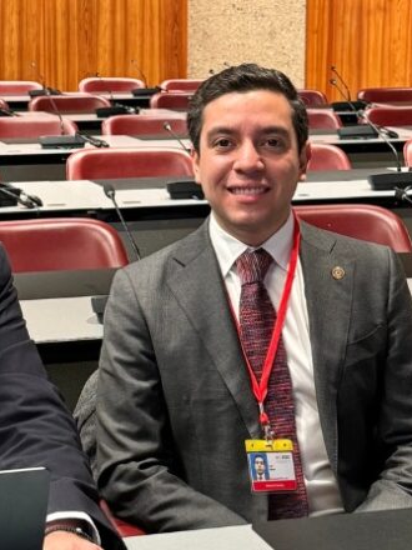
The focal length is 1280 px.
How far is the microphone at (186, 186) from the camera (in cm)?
492.6
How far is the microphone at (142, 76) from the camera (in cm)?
1057.8
